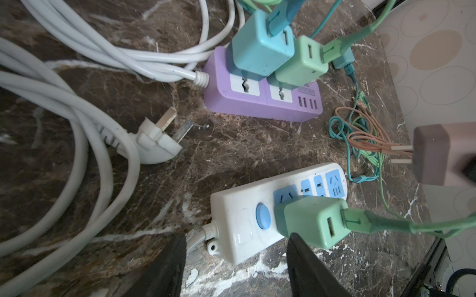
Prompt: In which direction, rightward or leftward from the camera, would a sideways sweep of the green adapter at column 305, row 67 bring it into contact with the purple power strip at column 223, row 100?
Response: Leftward

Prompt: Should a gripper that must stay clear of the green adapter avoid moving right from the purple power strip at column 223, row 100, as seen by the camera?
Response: Yes

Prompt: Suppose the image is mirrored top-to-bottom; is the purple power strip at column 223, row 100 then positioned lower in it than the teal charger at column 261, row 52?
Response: No

